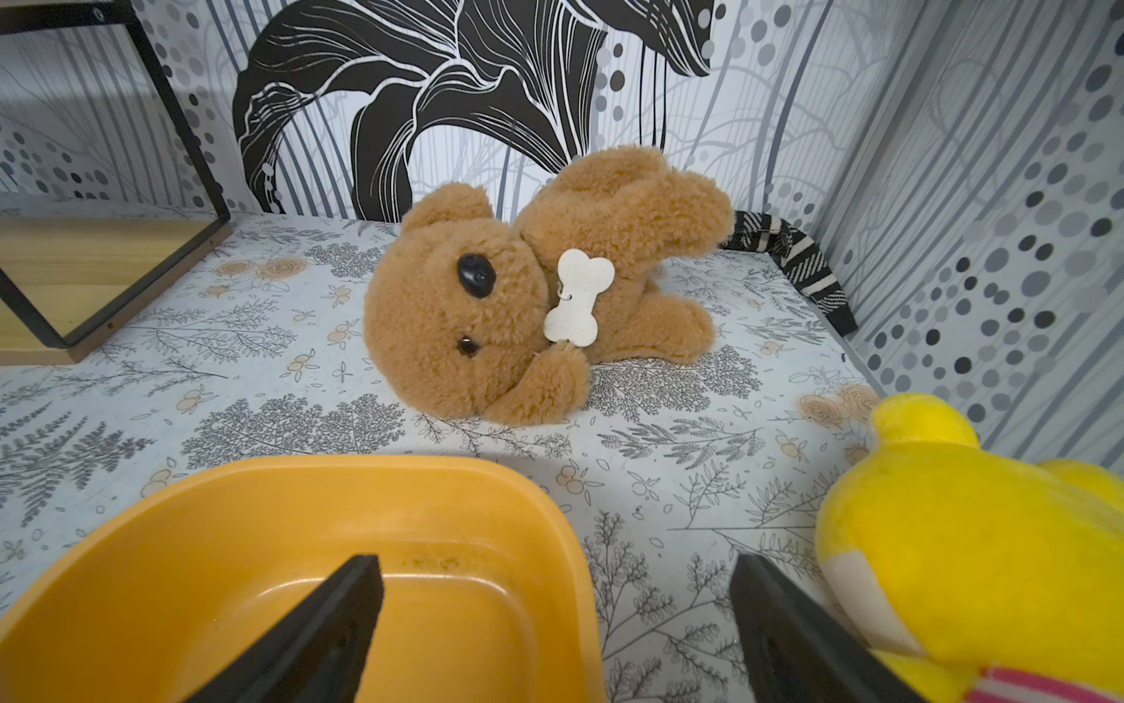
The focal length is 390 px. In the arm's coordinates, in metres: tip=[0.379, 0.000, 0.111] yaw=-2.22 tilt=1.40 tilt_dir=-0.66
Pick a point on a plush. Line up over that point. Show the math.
Plush: at (973, 547)
Spot straight below the gripper: (541, 695)
Error right in the image ≈ 0.143 m
Error up in the image ≈ 0.025 m
Image right, in the arm's axes = (cos(yaw), sin(yaw)) = (cos(-2.22), sin(-2.22)) = (-0.605, -0.797)
Image up, in the arm's axes = (-sin(yaw), cos(yaw)) = (0.797, -0.605)
Move = error right × image right + error up × image up = 0.143 × (-0.605, -0.797) + 0.025 × (0.797, -0.605) = (-0.067, -0.129) m
Target = tip + move = (0.379, 0.000) + (-0.067, -0.129) = (0.312, -0.129) m
Distance to move = √((-0.067)² + (-0.129)²) = 0.145 m
Lined up to begin with (within 0.02 m)? 0.145 ≥ 0.02, so no
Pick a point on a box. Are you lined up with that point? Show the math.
Box: at (243, 536)
Spot straight below the gripper: (541, 695)
Error right in the image ≈ -0.120 m
Error up in the image ≈ 0.036 m
Image right, in the arm's axes = (cos(yaw), sin(yaw)) = (cos(-2.22), sin(-2.22)) = (-0.605, -0.797)
Image up, in the arm's axes = (-sin(yaw), cos(yaw)) = (0.797, -0.605)
Move = error right × image right + error up × image up = -0.120 × (-0.605, -0.797) + 0.036 × (0.797, -0.605) = (0.101, 0.074) m
Target = tip + move = (0.379, 0.000) + (0.101, 0.074) = (0.480, 0.074) m
Distance to move = √(0.101² + 0.074²) = 0.125 m
Lined up (within 0.02 m)? 0.125 ≥ 0.02, so no
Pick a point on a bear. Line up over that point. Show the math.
Bear: at (449, 340)
Spot straight below the gripper: (541, 695)
Error right in the image ≈ -0.054 m
Error up in the image ≈ 0.118 m
Image right, in the arm's axes = (cos(yaw), sin(yaw)) = (cos(-2.22), sin(-2.22)) = (-0.605, -0.797)
Image up, in the arm's axes = (-sin(yaw), cos(yaw)) = (0.797, -0.605)
Move = error right × image right + error up × image up = -0.054 × (-0.605, -0.797) + 0.118 × (0.797, -0.605) = (0.127, -0.028) m
Target = tip + move = (0.379, 0.000) + (0.127, -0.028) = (0.506, -0.028) m
Distance to move = √(0.127² + (-0.028)²) = 0.130 m
Lined up to begin with (within 0.02 m)? 0.130 ≥ 0.02, so no
